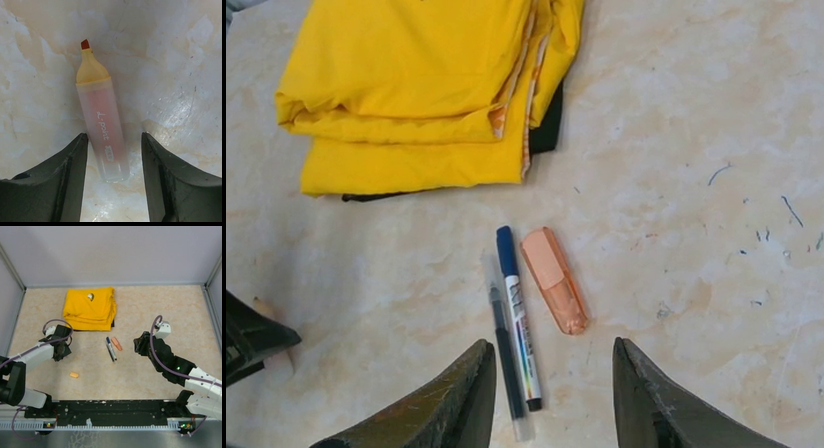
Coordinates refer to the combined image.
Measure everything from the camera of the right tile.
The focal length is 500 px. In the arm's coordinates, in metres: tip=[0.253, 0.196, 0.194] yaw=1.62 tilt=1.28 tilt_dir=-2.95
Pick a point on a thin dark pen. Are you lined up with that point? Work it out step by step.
Thin dark pen: at (507, 352)
Spot straight below the gripper: (687, 415)
Gap right in the picture ≈ -0.123 m
Gap up in the picture ≈ 0.049 m
Picture right, in the arm's axes = (cos(yaw), sin(yaw)) = (cos(1.62), sin(1.62)) = (-0.049, 0.999)
Picture up, in the arm's axes = (-sin(yaw), cos(yaw)) = (-0.999, -0.049)
Move = gap right · picture right + gap up · picture up = -0.123 · (-0.049, 0.999) + 0.049 · (-0.999, -0.049) = (-0.043, -0.125) m
Goal = tip + move = (0.253, 0.196) + (-0.043, -0.125) = (0.210, 0.071) m
Length of the move = √((-0.043)² + (-0.125)²) = 0.132 m
Lined up (within 0.02 m)? 0.132 ≥ 0.02, so no
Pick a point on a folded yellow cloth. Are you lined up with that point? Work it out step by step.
Folded yellow cloth: at (418, 86)
Spot straight below the gripper: (687, 415)
Gap right in the picture ≈ -0.196 m
Gap up in the picture ≈ 0.281 m
Picture right, in the arm's axes = (cos(yaw), sin(yaw)) = (cos(1.62), sin(1.62)) = (-0.049, 0.999)
Picture up, in the arm's axes = (-sin(yaw), cos(yaw)) = (-0.999, -0.049)
Move = gap right · picture right + gap up · picture up = -0.196 · (-0.049, 0.999) + 0.281 · (-0.999, -0.049) = (-0.271, -0.210) m
Goal = tip + move = (0.253, 0.196) + (-0.271, -0.210) = (-0.018, -0.014) m
Length of the move = √((-0.271)² + (-0.210)²) = 0.343 m
Lined up (within 0.02 m)? 0.343 ≥ 0.02, so no
